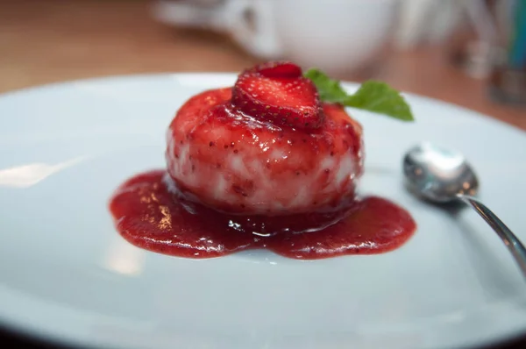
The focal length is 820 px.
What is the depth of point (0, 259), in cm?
24.4
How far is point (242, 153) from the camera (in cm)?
27.8
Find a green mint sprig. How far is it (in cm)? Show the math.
Position in the image: (362, 96)
Opposite edges: (304, 75), (412, 113)
Apparent span = sqrt((412 - 304)^2 + (113 - 75)^2) = 114 px
Real span ≈ 4.3 cm
Distance = focal length * real span / apparent span = 820 * 4.3 / 114 = 30.9 cm
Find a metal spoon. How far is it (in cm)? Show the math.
Position in the image: (454, 185)
Opposite edges: (408, 150), (524, 252)
Apparent span = sqrt((524 - 408)^2 + (252 - 150)^2) = 154 px
Real span ≈ 5.9 cm
Distance = focal length * real span / apparent span = 820 * 5.9 / 154 = 31.4 cm
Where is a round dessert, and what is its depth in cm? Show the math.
Position in the image: (266, 146)
Opposite edges: (167, 143), (362, 150)
Apparent span = sqrt((362 - 167)^2 + (150 - 143)^2) = 195 px
Real span ≈ 6.7 cm
Distance = focal length * real span / apparent span = 820 * 6.7 / 195 = 28.2 cm
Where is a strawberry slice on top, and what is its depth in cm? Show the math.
Position in the image: (279, 96)
Opposite edges: (236, 81), (323, 111)
Apparent span = sqrt((323 - 236)^2 + (111 - 81)^2) = 92 px
Real span ≈ 3.2 cm
Distance = focal length * real span / apparent span = 820 * 3.2 / 92 = 28.5 cm
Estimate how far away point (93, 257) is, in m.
0.256
